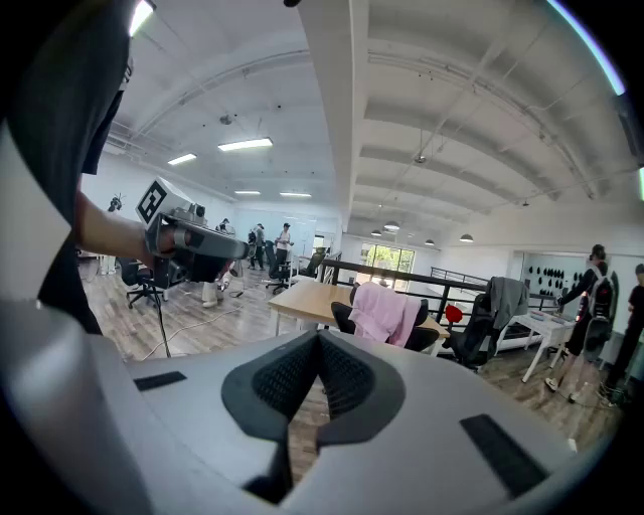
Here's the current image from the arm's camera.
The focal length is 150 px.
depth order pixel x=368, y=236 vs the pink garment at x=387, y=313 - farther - pixel x=368, y=236
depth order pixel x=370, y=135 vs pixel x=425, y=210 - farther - pixel x=425, y=210
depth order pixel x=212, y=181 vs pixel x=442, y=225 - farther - pixel x=442, y=225
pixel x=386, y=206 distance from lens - 20.2 ft
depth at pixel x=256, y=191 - 18.6 ft
